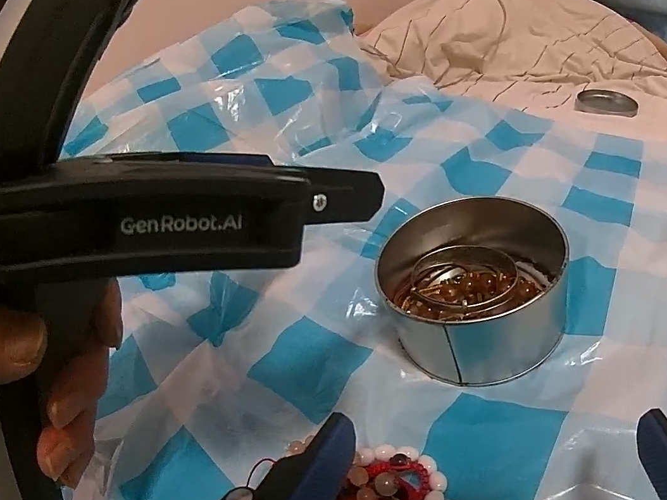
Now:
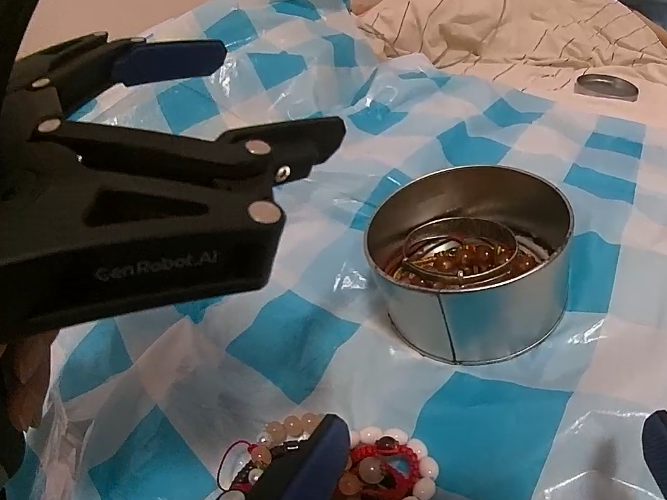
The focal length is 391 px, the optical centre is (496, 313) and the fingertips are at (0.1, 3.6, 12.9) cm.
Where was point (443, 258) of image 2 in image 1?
[449, 286]
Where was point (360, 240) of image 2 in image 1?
[370, 268]
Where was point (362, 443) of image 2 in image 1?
[377, 460]
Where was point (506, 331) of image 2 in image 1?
[508, 354]
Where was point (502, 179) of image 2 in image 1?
[502, 209]
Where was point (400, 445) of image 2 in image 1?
[411, 461]
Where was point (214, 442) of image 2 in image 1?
[239, 461]
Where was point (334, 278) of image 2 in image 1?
[347, 305]
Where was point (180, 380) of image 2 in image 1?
[204, 403]
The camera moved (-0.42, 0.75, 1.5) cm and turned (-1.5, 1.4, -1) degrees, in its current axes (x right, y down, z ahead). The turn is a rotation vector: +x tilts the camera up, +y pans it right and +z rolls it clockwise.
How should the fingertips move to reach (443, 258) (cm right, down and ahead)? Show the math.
Match in image 1: (449, 286)
Lens distortion: small
Corrected for the turn = (449, 286) rotated by (1.5, -1.4, 1) degrees = (440, 275)
Shift in y = 275 - 258 = 17 px
Pixels from centre = 275 - 313 = -38 px
Depth = (focal length × move down - pixels from centre × move ahead) / shift = (391 × 0.75 - (-38) × 1.5) / 17 = (293.25 - (-57)) / 17 = 350.25 / 17 = 20.6 cm
Right of the camera = (x - centre x) × depth / focal length = (443 - 496) × 20.6 / 391 = -2.8 cm
Down from the camera = (y - centre y) × depth / focal length = (258 - 313) × 20.6 / 391 = -2.9 cm
Offset = (right, down, depth) - fingertips = (-2.8, -2.9, 20.6) - (0.1, 3.6, 12.9) = (-2.9, -6.5, 7.7) cm
Between the fingers? no
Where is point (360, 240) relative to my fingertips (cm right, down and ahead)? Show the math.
Match in image 1: (370, 268)
Lens distortion: too large to triangulate
Estimated depth ≈ 22.8 cm
Right of the camera ≈ -8.4 cm
Down from the camera ≈ -4.5 cm
Offset = (right, down, depth) - fingertips = (-8.4, -4.5, 22.8) - (0.1, 3.6, 12.9) = (-8.5, -8.1, 9.9) cm
Between the fingers? no
